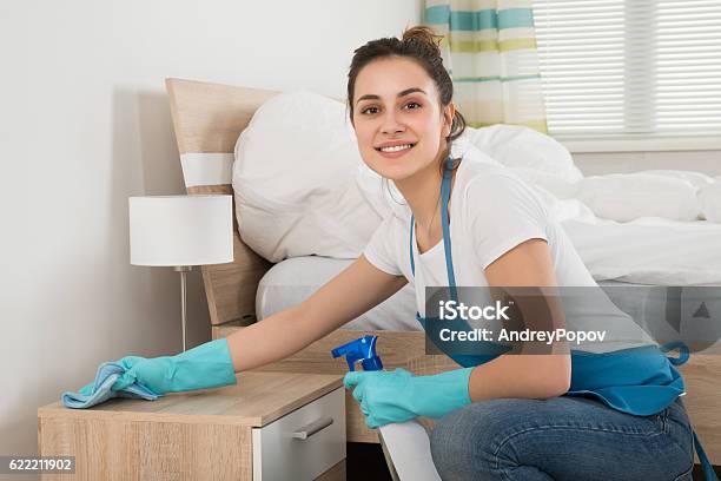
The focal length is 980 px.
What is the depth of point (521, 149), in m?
3.137
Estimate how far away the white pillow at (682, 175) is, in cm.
288.7
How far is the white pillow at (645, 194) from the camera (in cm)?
249.6
